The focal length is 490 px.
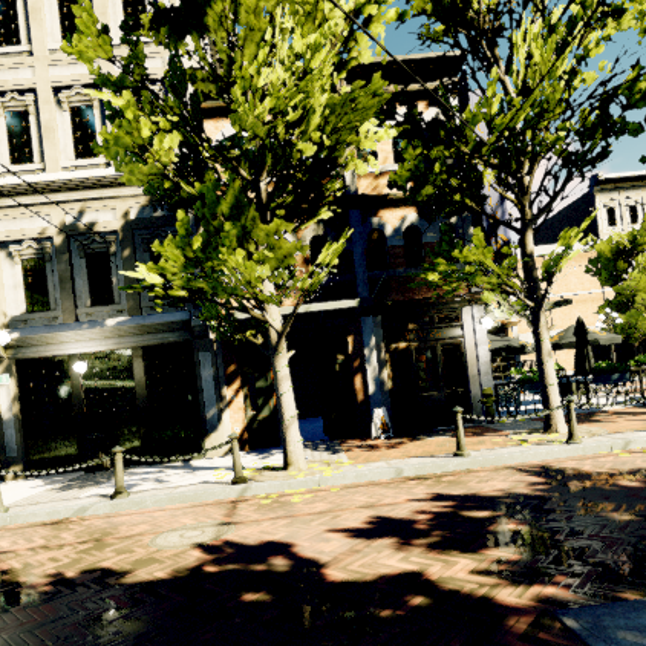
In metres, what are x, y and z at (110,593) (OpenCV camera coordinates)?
(-1.95, 2.49, 4.25)

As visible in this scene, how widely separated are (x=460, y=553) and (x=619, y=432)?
261 inches

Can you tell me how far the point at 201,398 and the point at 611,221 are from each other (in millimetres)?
33702

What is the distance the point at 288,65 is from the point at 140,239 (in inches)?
264

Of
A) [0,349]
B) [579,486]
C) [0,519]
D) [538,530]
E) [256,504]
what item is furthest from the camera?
[0,349]

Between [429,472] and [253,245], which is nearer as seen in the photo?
[429,472]

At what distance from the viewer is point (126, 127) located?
801 centimetres

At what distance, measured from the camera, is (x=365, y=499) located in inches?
261

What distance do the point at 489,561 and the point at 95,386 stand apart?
436 inches

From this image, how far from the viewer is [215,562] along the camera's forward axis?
476 centimetres

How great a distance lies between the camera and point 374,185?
13618 mm

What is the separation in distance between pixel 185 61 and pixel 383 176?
5.81 m

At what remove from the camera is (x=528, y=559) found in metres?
3.96

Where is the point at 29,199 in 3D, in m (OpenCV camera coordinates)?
(-7.28, -2.98, 12.75)

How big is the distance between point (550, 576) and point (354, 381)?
9.38 metres

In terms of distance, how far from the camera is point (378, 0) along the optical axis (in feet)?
28.2

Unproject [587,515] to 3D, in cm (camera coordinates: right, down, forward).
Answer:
(280, 204, 494)

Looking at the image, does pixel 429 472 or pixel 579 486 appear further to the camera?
pixel 429 472

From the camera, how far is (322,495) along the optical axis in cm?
721

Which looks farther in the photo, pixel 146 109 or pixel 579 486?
pixel 146 109

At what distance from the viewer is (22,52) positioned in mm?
13459

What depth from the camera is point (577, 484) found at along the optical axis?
20.3 ft

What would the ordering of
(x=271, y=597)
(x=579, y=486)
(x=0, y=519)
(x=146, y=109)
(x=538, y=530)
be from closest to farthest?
(x=271, y=597), (x=538, y=530), (x=579, y=486), (x=0, y=519), (x=146, y=109)
